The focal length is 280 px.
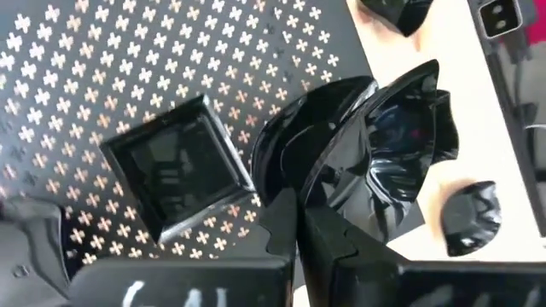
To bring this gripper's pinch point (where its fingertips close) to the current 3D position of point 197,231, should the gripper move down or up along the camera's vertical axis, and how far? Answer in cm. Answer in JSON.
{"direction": "down", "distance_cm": 2.7}

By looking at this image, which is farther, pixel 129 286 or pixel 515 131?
pixel 515 131

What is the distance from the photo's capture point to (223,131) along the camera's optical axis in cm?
15.7

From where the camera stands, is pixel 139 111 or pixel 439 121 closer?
pixel 139 111

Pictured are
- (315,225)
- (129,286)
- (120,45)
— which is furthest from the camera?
(120,45)

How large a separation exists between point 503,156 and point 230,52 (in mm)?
410

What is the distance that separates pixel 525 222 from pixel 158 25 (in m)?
0.51

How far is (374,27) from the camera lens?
34.4 cm

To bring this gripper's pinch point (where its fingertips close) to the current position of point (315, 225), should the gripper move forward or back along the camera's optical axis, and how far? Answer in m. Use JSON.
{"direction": "back", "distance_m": 0.033}

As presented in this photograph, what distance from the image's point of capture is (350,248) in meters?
0.06

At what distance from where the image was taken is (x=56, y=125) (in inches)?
6.05

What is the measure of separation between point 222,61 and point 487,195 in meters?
0.39

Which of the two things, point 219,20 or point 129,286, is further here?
point 219,20

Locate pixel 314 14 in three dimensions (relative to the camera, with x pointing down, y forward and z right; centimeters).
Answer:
(-9.0, 17.5, 2.5)

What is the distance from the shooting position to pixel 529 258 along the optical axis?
39.0 cm

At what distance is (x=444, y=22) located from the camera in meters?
0.36

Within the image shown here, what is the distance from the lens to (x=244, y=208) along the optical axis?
0.17 metres

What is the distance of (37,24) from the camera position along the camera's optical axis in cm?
15.0

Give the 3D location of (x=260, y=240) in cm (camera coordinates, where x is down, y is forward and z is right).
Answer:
(2.0, 6.5, -0.3)

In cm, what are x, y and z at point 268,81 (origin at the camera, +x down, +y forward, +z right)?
(-4.7, 17.3, -0.4)

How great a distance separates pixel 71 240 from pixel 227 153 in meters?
0.10

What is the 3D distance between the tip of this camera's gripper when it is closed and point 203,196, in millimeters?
73

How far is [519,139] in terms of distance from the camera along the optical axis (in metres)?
0.38

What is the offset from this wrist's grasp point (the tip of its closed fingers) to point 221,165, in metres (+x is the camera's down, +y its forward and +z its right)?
(-0.013, 0.053, -0.041)

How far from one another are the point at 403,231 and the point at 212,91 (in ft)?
0.52

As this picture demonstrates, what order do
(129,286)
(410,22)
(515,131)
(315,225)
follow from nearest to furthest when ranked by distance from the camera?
1. (129,286)
2. (315,225)
3. (410,22)
4. (515,131)

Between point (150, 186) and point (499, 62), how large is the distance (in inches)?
17.83
